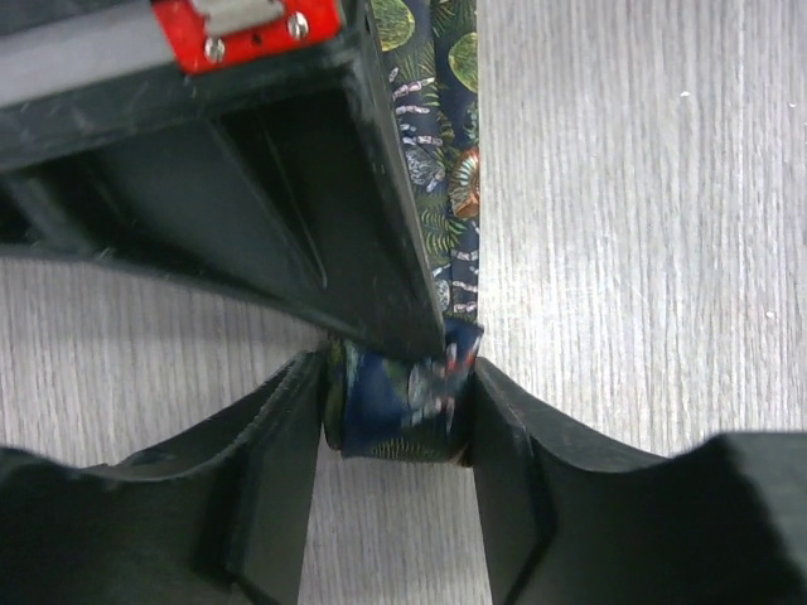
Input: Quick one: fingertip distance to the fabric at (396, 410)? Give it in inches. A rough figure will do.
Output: approx 1 inch
